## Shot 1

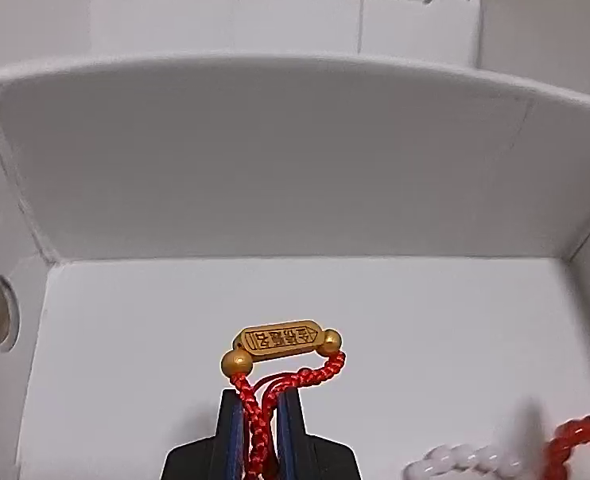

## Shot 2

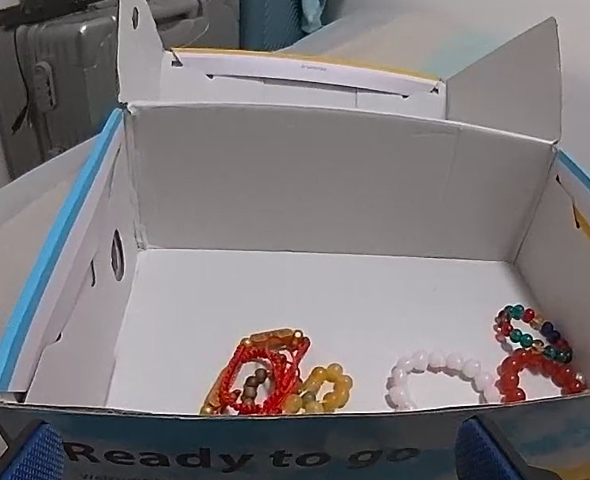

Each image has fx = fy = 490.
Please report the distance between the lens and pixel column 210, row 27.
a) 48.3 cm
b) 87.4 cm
b) 87.4 cm
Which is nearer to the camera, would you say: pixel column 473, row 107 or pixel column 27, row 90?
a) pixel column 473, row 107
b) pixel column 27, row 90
a) pixel column 473, row 107
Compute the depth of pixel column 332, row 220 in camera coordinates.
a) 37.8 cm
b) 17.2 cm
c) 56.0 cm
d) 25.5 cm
a) 37.8 cm
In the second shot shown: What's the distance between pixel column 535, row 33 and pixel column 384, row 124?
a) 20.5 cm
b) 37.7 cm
a) 20.5 cm
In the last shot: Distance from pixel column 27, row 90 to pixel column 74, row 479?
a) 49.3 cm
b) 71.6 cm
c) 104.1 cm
b) 71.6 cm
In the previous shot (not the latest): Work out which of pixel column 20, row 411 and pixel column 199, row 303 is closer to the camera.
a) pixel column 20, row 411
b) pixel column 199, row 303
a) pixel column 20, row 411
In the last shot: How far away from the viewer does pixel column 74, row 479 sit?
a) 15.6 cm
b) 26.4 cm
a) 15.6 cm
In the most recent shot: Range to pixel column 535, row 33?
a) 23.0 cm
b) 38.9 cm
b) 38.9 cm
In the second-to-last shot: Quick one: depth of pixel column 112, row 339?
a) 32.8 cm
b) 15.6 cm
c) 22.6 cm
c) 22.6 cm
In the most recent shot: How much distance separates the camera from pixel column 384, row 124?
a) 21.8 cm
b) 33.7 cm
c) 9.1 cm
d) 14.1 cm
b) 33.7 cm
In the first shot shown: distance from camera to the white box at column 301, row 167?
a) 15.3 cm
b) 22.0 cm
b) 22.0 cm
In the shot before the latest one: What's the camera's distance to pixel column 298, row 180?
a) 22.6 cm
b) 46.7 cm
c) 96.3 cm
a) 22.6 cm
